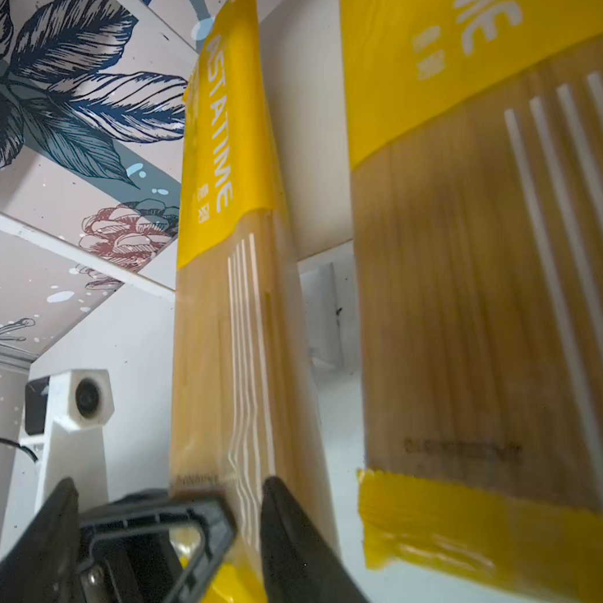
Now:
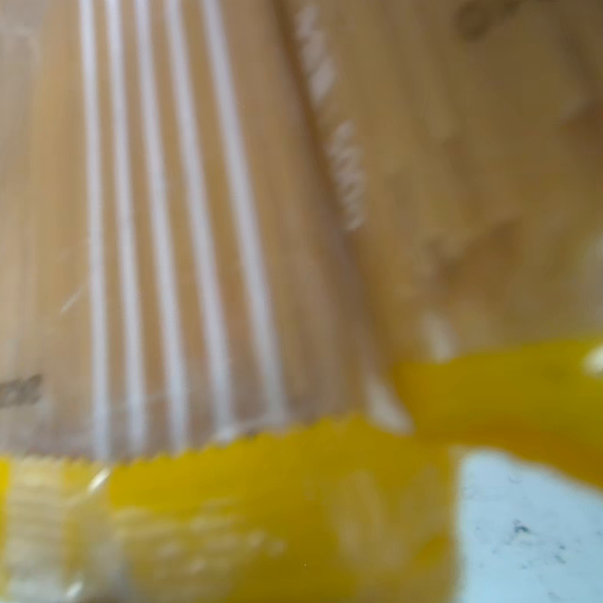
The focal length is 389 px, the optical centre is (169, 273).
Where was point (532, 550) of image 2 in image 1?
out of view
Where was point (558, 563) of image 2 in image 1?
out of view
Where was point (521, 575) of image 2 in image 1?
out of view
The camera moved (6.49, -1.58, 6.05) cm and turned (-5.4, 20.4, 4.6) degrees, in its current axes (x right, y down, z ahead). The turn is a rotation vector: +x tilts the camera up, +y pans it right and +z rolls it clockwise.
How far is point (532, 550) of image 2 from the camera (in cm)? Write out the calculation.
Same point in image 1: out of view, so can't triangulate
Depth ≈ 15.4 cm
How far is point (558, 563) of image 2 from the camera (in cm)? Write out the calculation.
Same point in image 1: out of view, so can't triangulate
Depth ≈ 14.9 cm
